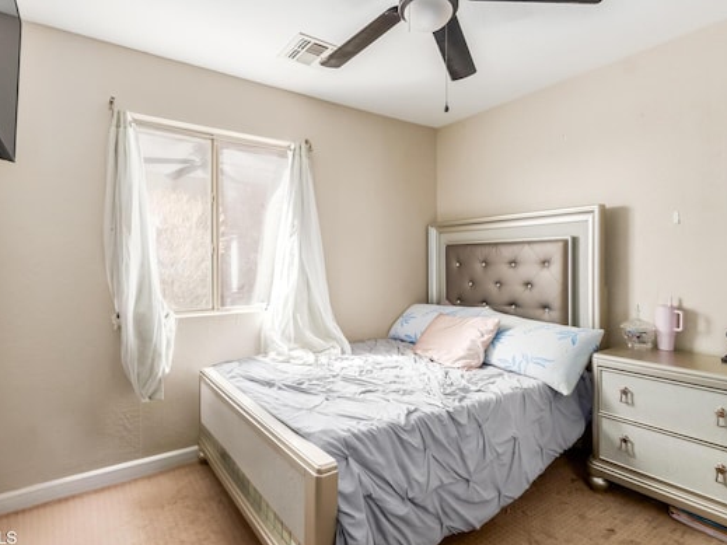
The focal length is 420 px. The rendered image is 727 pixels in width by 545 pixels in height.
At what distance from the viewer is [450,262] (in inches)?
127

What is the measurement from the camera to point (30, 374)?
202cm

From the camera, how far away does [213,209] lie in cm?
254

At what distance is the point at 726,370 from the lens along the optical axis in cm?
178

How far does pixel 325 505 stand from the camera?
128 cm

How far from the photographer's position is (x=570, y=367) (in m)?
2.09

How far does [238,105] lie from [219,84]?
156 mm

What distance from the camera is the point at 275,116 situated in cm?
270

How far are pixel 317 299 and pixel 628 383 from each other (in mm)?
1770

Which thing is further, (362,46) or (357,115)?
(357,115)

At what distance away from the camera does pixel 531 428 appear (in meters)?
1.94

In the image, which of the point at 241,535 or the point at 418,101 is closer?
the point at 241,535

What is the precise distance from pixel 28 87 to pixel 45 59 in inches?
6.5

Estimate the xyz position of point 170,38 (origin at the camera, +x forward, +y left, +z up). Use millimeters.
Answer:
(2130, 996, 1210)

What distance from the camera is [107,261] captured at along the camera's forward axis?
2.14 m

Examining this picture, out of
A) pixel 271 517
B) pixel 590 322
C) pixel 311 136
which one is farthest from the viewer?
pixel 311 136

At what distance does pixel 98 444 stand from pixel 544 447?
7.37 feet

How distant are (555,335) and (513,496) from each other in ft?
2.83

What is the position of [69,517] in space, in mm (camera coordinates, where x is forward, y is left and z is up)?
(1942, 1354, -1129)

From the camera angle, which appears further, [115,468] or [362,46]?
[115,468]

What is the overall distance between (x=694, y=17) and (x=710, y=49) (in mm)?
196

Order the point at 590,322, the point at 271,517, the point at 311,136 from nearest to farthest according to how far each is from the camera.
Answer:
the point at 271,517
the point at 590,322
the point at 311,136

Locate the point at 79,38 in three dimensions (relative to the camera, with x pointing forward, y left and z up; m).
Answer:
(2.10, 1.44, 1.19)
